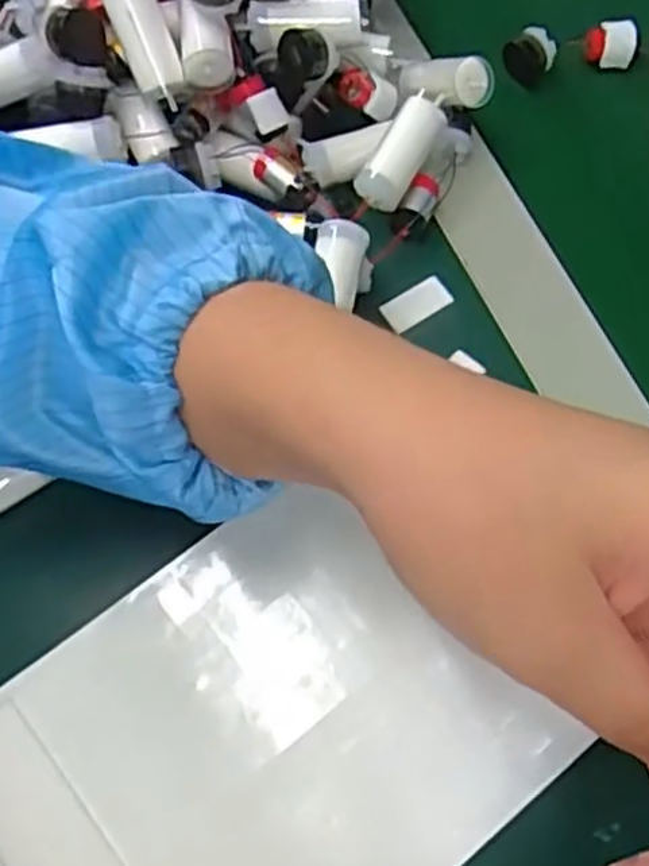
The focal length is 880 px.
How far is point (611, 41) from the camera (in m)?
0.434
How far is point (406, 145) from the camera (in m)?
0.370
